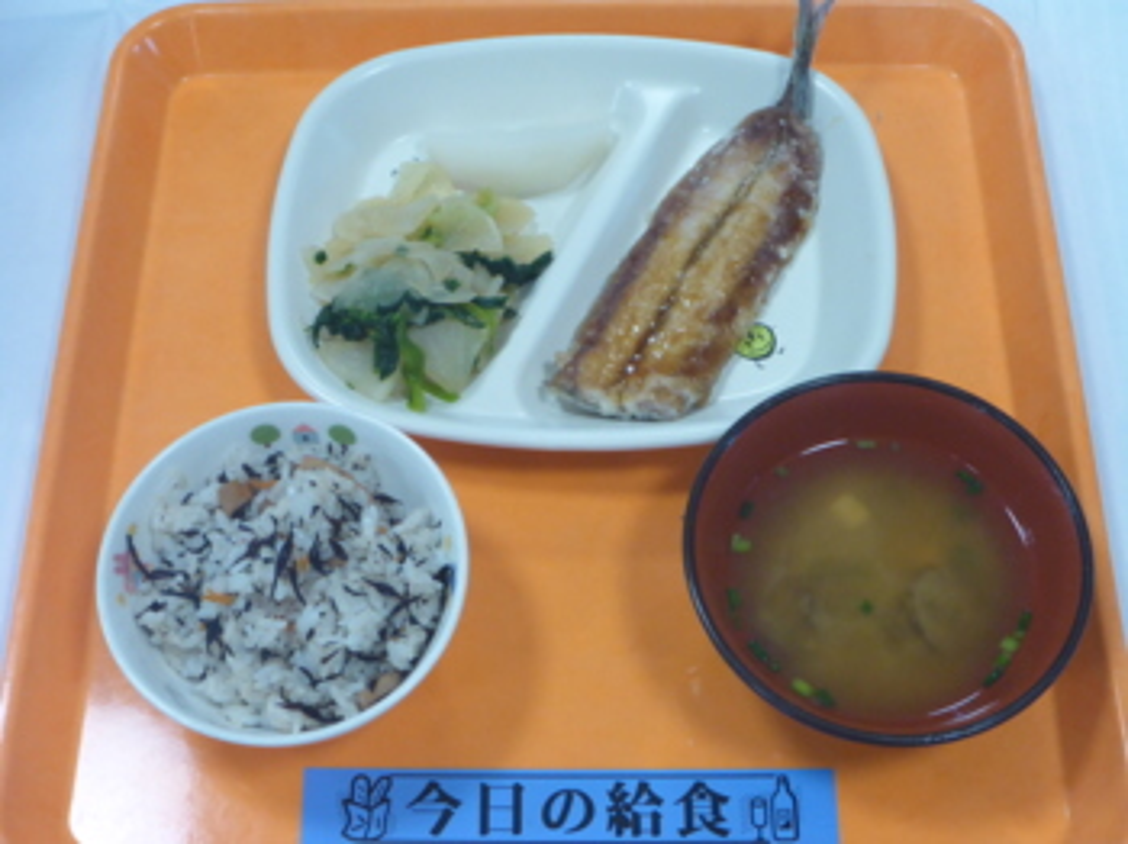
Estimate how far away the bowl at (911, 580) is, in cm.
49.5
